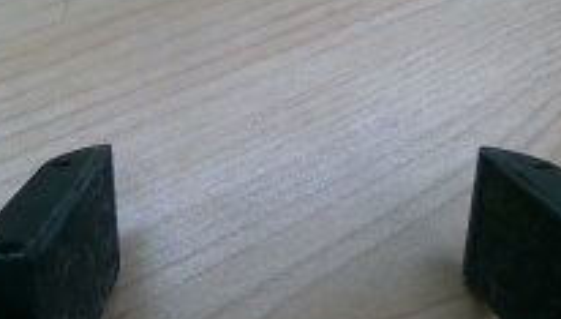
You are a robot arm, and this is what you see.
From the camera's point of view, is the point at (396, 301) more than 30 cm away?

Nope.

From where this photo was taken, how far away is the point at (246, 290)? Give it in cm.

13.2 cm.

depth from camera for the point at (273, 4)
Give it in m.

0.168 m.

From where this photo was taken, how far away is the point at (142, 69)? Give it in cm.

15.5 cm.

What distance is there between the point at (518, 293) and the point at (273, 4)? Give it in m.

0.106 m.

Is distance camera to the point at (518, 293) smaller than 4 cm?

Nope.

